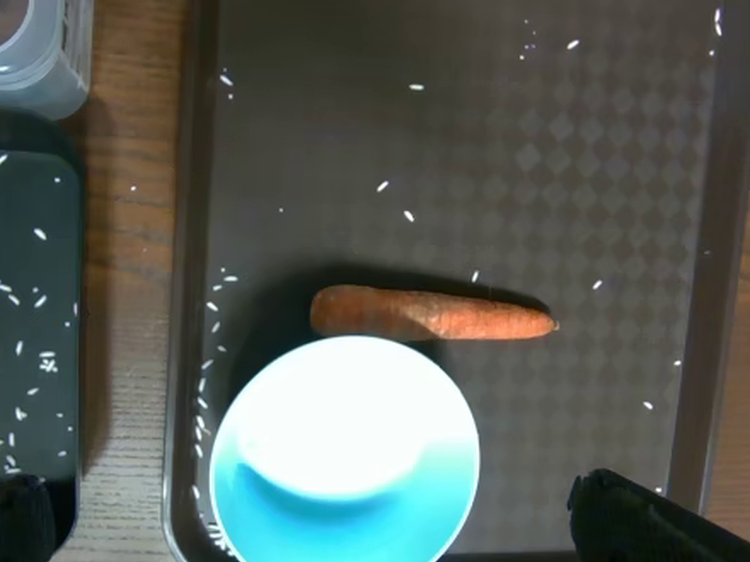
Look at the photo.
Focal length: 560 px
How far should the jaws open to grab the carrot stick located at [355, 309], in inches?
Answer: 0.9 in.
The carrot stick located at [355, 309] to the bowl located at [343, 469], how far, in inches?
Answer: 3.3 in.
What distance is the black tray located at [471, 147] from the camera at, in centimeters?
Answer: 28.3 cm.
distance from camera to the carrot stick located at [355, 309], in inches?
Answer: 10.8 in.
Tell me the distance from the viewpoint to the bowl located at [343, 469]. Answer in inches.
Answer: 11.2 in.
